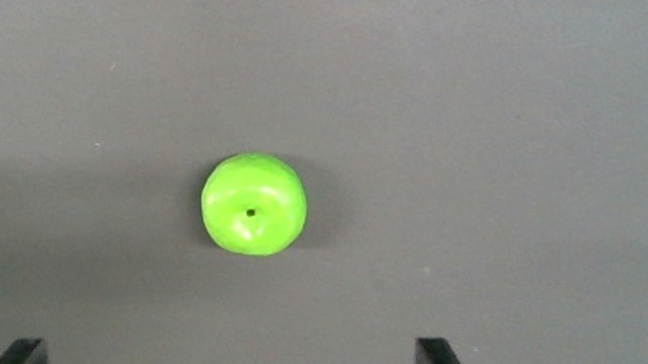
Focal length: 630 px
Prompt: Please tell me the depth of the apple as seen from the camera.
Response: Depth: 447 mm.

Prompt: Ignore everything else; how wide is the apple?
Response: Looks like 75 mm.

